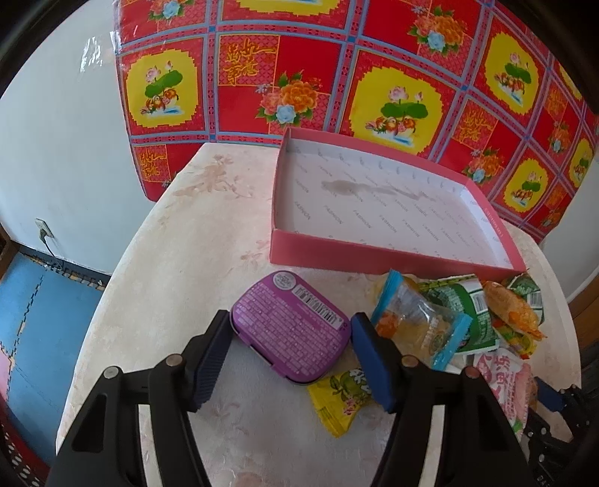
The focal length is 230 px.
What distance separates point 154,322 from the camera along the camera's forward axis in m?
0.111

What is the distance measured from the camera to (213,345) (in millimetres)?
87

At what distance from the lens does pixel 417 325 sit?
0.363 ft

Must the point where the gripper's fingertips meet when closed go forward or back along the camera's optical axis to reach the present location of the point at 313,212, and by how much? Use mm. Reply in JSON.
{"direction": "forward", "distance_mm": 57}

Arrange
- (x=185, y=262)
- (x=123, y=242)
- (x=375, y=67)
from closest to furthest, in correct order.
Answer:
(x=185, y=262)
(x=375, y=67)
(x=123, y=242)

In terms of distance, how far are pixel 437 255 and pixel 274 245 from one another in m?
0.153

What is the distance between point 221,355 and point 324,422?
5.8cm

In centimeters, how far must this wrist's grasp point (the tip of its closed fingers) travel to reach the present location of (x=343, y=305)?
3.5

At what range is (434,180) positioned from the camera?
0.262m

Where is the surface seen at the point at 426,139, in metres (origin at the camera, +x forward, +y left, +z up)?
(0.225, -0.172, 0.147)

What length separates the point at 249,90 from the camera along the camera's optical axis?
0.204 m

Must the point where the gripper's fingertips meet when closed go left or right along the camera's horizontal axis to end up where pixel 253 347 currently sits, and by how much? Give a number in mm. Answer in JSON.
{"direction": "left", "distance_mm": 18}

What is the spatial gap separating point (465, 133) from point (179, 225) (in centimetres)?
34.4

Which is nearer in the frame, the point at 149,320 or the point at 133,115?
the point at 149,320

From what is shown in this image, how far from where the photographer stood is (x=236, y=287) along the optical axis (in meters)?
0.138

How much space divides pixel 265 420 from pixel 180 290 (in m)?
0.090

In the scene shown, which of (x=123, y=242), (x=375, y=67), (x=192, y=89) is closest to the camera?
(x=375, y=67)

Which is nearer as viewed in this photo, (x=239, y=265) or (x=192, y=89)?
(x=239, y=265)

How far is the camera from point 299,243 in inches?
5.26

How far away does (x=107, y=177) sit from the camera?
0.305 metres

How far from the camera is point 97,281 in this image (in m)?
0.652

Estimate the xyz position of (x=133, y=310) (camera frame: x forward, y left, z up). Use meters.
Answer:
(0.112, 0.094, -0.033)

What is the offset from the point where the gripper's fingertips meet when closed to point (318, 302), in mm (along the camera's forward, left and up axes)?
(-14, -15, 11)

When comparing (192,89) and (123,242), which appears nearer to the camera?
(192,89)

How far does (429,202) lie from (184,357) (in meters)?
0.281

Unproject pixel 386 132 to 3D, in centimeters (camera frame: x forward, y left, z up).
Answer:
(23.1, -11.6, 14.9)

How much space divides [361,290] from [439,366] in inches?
2.92
